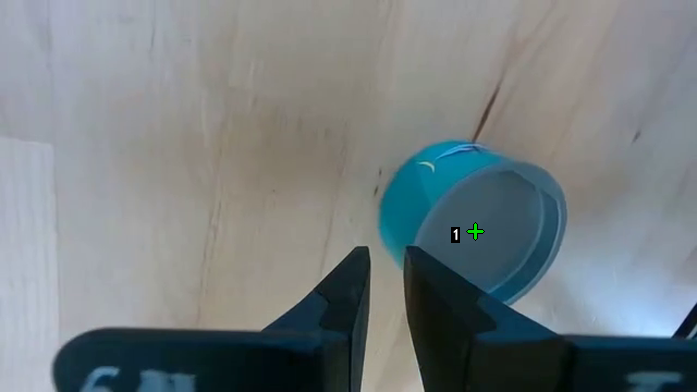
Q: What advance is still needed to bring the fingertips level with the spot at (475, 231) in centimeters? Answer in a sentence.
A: In the gripper's forward direction, the gap from the tips to the spot at (475, 231) measures 2.6cm.
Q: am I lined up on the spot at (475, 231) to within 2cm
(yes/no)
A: no
